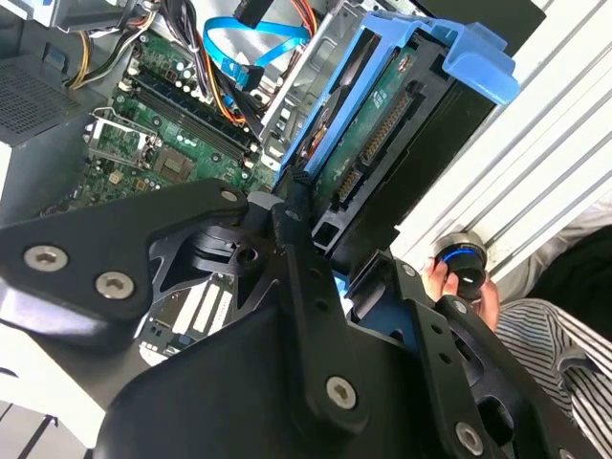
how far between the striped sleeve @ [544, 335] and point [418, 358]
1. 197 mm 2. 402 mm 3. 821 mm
3.

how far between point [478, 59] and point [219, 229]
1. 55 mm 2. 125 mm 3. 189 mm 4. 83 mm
4.

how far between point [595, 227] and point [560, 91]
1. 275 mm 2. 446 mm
2.

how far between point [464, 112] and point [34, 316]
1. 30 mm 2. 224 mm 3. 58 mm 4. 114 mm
4.

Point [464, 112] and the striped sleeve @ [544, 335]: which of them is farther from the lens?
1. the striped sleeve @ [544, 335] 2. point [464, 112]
1.

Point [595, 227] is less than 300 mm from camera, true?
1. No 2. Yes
1.

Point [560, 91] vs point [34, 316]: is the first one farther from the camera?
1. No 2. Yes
2.

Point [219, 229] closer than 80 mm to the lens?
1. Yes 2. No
2.

